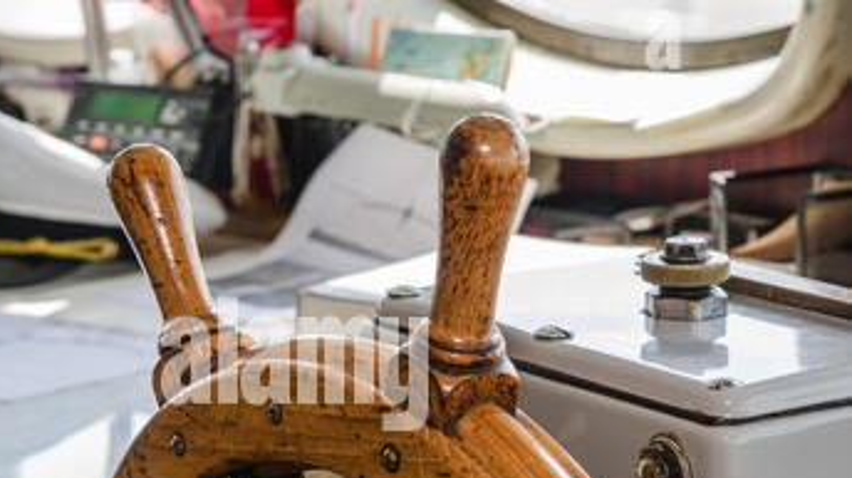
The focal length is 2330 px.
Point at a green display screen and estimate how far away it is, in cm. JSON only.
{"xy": [122, 107], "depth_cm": 224.6}
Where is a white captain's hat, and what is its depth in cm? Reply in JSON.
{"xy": [13, 199], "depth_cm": 212.3}
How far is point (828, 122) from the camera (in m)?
1.78
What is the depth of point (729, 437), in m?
1.15
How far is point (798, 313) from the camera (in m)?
1.25
